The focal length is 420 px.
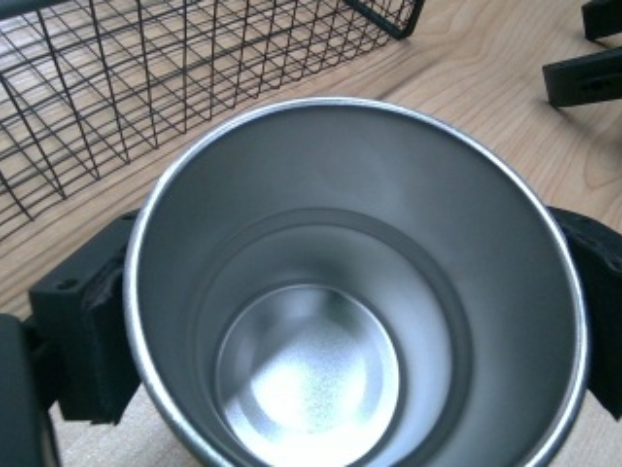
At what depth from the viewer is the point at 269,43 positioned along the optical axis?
0.229 metres

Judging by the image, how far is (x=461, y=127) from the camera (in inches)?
8.58

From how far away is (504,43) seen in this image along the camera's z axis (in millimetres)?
263

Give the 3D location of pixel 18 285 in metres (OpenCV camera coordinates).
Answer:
(-0.101, 0.018, 0.148)

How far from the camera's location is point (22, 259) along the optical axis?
0.152 metres

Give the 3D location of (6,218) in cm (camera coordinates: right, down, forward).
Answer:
(-11.2, -0.5, 15.9)

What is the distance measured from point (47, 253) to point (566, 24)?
0.340 m

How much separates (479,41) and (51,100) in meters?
0.239

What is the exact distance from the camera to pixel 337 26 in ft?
0.807

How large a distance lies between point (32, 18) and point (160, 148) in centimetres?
10.8

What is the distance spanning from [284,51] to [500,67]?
0.131 meters

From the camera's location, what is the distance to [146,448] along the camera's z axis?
127 mm

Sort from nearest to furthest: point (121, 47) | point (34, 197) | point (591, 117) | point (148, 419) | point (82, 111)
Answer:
1. point (148, 419)
2. point (34, 197)
3. point (82, 111)
4. point (121, 47)
5. point (591, 117)

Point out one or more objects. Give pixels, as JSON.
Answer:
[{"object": "empty cup", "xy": [350, 292]}, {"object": "black wire basket", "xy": [59, 96]}]

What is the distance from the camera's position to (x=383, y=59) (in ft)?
0.780

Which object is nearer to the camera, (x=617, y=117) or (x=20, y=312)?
(x=20, y=312)

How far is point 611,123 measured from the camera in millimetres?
235

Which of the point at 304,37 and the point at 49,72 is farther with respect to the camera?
the point at 304,37
